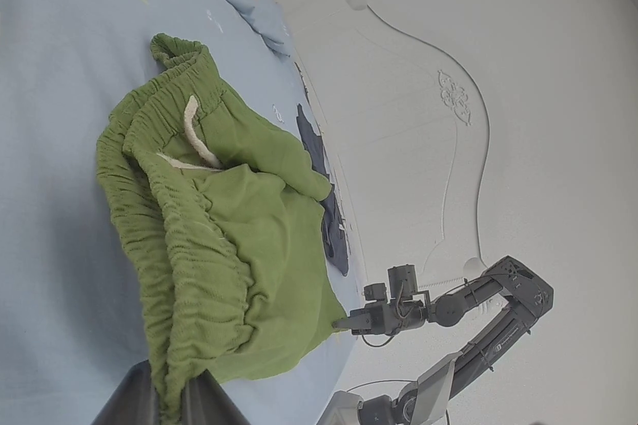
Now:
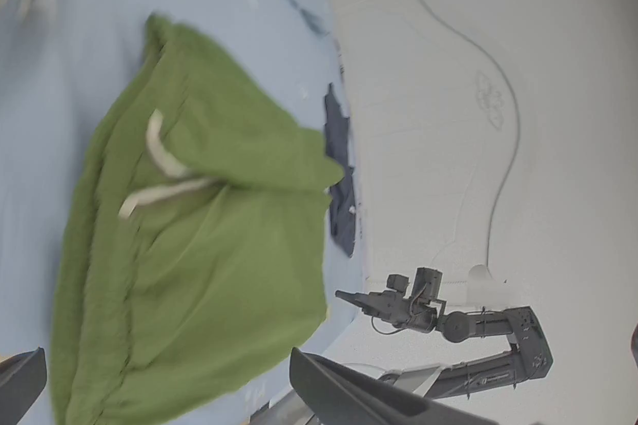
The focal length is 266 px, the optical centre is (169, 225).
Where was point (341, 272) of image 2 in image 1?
[340, 289]
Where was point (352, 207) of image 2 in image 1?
[340, 224]
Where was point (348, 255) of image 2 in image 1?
[343, 273]
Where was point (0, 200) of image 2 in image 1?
out of view
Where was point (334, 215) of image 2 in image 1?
[326, 235]
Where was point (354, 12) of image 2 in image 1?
[310, 33]
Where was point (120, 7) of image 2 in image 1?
[81, 24]
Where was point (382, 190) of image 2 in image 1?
[363, 203]
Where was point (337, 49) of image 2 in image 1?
[298, 71]
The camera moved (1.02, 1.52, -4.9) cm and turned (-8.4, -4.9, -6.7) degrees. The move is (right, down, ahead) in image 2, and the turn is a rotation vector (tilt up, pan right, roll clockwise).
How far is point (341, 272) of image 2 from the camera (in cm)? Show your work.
Same point in image 1: (340, 289)
Lens distortion: too large to triangulate
Estimated depth ~ 60.4 cm
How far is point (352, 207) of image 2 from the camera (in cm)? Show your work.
Same point in image 1: (340, 224)
Lens distortion: too large to triangulate
Estimated depth ~ 64.8 cm
